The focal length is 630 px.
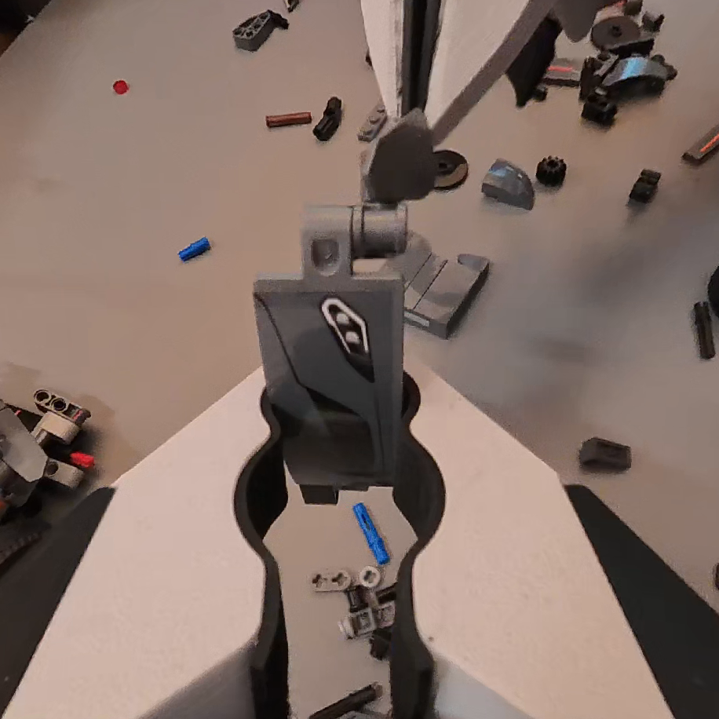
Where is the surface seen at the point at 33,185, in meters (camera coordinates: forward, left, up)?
(0.350, 0.177, 0.091)

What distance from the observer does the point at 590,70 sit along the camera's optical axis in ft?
1.092

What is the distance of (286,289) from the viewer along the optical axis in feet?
0.330

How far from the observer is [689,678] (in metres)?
0.065

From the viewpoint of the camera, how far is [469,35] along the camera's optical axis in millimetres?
111

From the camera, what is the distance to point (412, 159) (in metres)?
0.102

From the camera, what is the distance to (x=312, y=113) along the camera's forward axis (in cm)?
35.2

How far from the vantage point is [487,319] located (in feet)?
0.903

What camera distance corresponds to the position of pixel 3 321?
30.5cm

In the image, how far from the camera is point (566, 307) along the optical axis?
274 millimetres
